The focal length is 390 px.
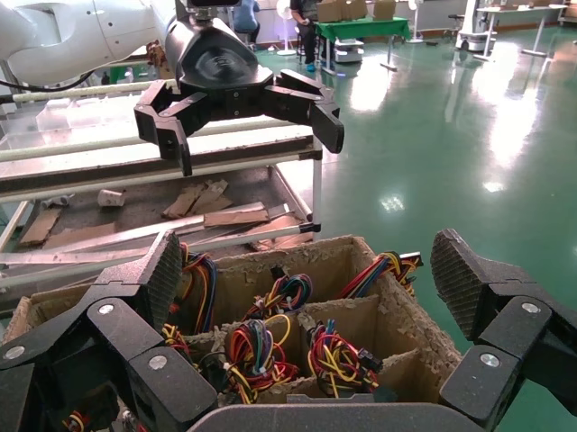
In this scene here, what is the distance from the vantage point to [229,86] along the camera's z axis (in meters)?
0.314

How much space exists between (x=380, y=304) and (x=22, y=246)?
4.552 ft

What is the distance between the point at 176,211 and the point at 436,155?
1948 mm

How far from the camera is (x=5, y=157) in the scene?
3.116ft

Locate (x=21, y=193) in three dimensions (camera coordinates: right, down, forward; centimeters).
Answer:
(-68.6, -5.7, 98.3)

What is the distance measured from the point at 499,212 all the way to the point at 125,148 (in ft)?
6.239

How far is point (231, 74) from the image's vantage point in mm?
326

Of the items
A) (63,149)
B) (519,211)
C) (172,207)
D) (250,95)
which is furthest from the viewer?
(519,211)

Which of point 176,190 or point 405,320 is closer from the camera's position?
point 405,320

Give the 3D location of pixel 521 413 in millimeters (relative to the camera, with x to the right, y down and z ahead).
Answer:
(712, 606, 1203)

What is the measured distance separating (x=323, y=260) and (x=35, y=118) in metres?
1.226

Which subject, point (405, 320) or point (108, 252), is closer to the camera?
point (405, 320)

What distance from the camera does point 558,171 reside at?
98.01 inches

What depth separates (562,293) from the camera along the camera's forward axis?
1627 millimetres

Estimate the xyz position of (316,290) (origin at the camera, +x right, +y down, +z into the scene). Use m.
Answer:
(0.036, 0.096, 0.505)

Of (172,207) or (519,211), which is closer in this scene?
(172,207)

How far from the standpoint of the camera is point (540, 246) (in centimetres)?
189.0

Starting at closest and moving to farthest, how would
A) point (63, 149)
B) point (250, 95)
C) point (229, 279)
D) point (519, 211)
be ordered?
1. point (250, 95)
2. point (229, 279)
3. point (63, 149)
4. point (519, 211)

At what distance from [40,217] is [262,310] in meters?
1.454

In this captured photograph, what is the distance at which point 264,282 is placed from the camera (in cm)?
48.1

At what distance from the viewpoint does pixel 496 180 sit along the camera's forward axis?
7.972ft

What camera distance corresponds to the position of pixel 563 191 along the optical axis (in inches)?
90.42

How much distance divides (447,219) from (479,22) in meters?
4.363
